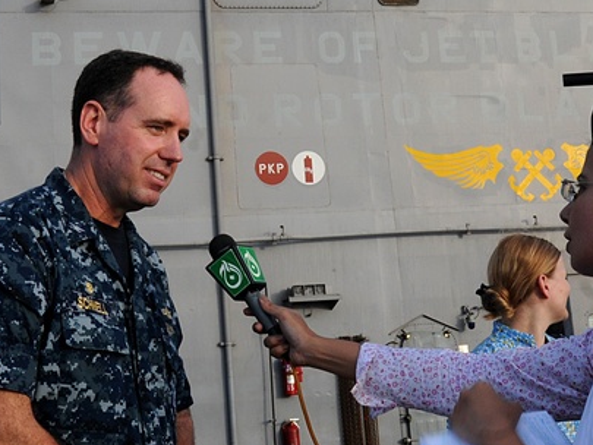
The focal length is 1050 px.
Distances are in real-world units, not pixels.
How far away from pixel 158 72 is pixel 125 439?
0.95 meters

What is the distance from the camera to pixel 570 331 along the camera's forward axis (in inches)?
438

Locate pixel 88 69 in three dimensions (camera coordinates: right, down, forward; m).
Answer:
(-0.55, -0.41, 2.77)

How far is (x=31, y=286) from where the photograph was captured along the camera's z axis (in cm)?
233

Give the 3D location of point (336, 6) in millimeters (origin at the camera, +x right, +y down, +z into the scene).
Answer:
(513, -2799, 13483)

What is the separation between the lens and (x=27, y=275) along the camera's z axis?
7.66ft

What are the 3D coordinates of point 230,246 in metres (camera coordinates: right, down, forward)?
(-0.20, 0.07, 3.13)

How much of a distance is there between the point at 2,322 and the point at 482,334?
11.6 metres

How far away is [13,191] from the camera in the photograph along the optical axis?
1246 centimetres

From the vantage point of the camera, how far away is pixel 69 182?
106 inches

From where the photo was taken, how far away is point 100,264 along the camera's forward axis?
2576mm

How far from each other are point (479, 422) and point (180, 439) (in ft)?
3.97

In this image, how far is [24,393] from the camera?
224 centimetres

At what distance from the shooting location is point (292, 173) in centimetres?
1304

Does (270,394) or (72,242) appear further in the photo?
(270,394)

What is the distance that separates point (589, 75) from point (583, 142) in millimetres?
11426

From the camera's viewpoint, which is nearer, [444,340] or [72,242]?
[72,242]

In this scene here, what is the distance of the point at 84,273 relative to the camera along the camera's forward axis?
2.50 metres

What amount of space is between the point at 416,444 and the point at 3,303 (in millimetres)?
11008

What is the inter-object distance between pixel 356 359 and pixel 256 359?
10.1 m
